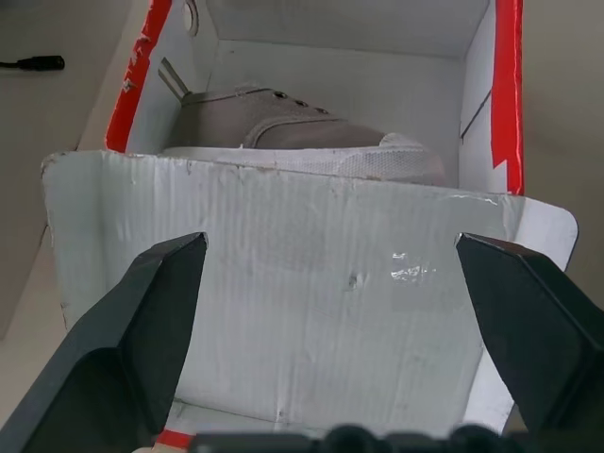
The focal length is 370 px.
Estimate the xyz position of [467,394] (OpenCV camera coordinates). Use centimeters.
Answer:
(7.8, 8.0, 17.6)

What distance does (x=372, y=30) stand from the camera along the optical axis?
25.8cm

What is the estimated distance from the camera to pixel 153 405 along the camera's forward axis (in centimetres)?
6.8

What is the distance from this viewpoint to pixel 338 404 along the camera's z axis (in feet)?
0.630

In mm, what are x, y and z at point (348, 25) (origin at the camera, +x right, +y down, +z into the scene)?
(32, -141, 258)

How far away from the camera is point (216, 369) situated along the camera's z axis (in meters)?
0.201

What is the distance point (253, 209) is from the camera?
0.549 feet

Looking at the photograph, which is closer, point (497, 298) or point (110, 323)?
point (110, 323)

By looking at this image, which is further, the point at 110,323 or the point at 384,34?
the point at 384,34

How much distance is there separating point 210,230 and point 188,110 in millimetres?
93

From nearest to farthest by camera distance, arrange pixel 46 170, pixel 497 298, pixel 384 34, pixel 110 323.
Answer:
pixel 110 323, pixel 497 298, pixel 46 170, pixel 384 34

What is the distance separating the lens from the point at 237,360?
196mm

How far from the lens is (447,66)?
0.855 feet

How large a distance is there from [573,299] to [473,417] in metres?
0.136

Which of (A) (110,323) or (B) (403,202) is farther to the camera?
(B) (403,202)

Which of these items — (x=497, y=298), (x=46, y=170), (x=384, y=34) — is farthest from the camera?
(x=384, y=34)

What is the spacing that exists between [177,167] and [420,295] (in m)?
0.123

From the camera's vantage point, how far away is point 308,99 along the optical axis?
26.8 centimetres

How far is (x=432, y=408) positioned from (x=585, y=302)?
0.459 feet

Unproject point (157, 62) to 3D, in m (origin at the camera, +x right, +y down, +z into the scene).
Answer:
(-0.083, -0.094, 0.211)

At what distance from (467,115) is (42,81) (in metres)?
0.325

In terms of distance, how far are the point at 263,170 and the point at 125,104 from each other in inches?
3.43

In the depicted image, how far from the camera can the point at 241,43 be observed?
28.9cm
